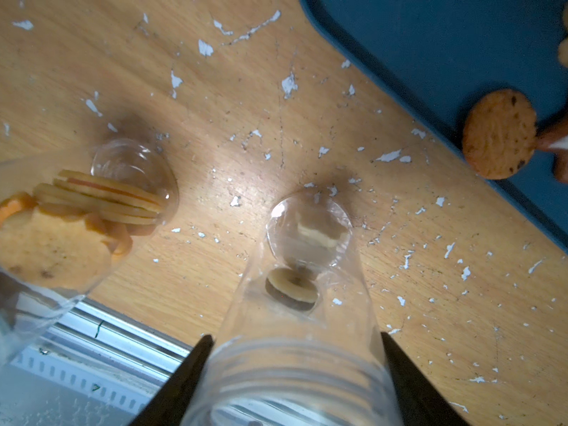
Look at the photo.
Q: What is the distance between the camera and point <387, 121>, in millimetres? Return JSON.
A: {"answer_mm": 137}
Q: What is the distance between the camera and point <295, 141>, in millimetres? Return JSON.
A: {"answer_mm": 147}
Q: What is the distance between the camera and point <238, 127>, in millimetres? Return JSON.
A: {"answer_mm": 147}
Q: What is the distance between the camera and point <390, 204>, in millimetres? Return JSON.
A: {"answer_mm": 157}
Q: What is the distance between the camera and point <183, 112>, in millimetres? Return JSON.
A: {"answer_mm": 147}
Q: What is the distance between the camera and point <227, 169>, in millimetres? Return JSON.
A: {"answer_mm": 159}
